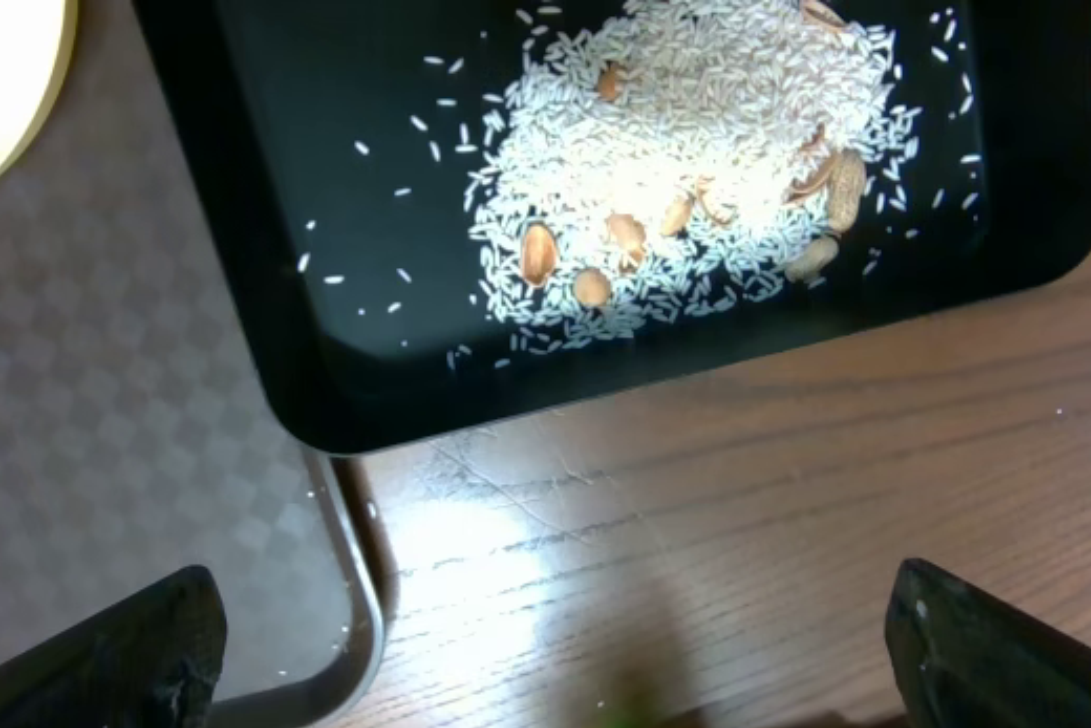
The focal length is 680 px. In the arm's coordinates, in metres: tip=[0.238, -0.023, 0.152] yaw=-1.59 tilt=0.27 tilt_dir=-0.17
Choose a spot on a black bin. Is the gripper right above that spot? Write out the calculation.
Black bin: pixel (296, 250)
Where the gripper would land: (527, 415)
Offset right in the image ≈ -0.082 m
Offset up in the image ≈ 0.053 m
Image right, in the arm's axes = (cos(yaw), sin(yaw)) = (cos(-1.59), sin(-1.59)) = (-0.019, -1.000)
Image up, in the arm's axes = (-sin(yaw), cos(yaw)) = (1.000, -0.019)
Move = offset right × image right + offset up × image up = -0.082 × (-0.019, -1.000) + 0.053 × (1.000, -0.019) = (0.055, 0.081) m
New position = tip + move = (0.238, -0.023) + (0.055, 0.081) = (0.293, 0.058) m
Distance to move = √(0.055² + 0.081²) = 0.098 m
Lined up (within 0.02 m)? 0.098 ≥ 0.02, so no
